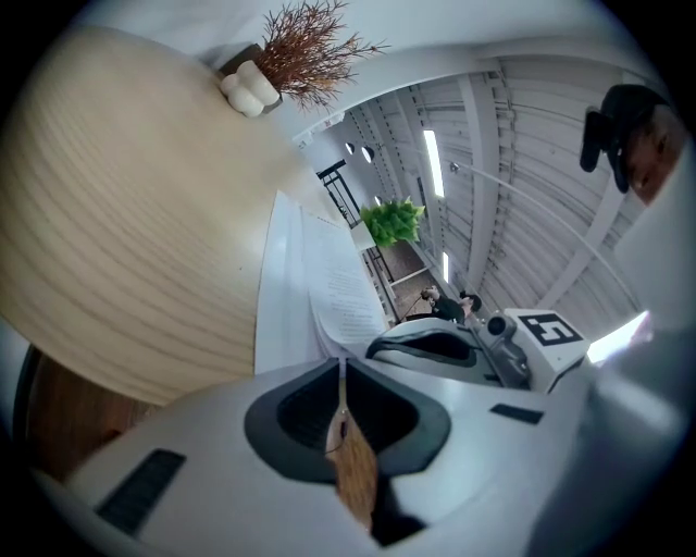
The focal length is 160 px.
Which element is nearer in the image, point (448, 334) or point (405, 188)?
point (448, 334)

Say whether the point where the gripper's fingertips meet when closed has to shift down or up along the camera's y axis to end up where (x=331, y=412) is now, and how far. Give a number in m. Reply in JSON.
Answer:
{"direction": "down", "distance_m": 0.033}

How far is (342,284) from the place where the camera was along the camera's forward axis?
7.73 inches

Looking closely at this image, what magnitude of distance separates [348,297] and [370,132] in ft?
18.90

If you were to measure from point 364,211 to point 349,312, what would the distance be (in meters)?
0.50

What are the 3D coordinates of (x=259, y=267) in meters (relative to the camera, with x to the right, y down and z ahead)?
(-0.072, -0.009, 0.124)

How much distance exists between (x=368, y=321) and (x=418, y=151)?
159.26 inches

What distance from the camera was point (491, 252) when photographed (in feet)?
8.52

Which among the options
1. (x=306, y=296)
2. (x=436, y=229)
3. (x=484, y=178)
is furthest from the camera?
(x=436, y=229)

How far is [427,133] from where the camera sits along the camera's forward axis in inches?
69.06

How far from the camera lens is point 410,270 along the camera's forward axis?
4.21m

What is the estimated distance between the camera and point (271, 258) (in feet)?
0.47

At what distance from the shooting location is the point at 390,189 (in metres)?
4.59

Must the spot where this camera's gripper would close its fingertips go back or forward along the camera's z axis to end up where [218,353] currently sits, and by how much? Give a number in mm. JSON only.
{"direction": "back", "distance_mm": 44}

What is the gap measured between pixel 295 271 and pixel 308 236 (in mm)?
77

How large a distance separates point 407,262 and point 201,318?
4551 mm

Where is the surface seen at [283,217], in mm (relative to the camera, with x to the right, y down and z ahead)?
(-85, -80, 200)

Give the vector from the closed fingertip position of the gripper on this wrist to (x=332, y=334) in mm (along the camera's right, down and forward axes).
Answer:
(-22, -3, 32)

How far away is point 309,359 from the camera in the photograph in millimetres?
119

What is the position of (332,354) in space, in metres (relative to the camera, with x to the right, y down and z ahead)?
(-0.014, 0.066, 0.135)

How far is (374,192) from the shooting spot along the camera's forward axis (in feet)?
15.97

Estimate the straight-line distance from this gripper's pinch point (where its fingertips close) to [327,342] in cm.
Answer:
3.6

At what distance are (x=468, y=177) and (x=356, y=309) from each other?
3.40 metres

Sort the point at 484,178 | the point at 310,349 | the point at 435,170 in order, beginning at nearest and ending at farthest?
the point at 310,349
the point at 484,178
the point at 435,170

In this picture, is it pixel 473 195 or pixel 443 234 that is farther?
pixel 443 234

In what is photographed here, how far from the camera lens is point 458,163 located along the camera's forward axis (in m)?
1.83
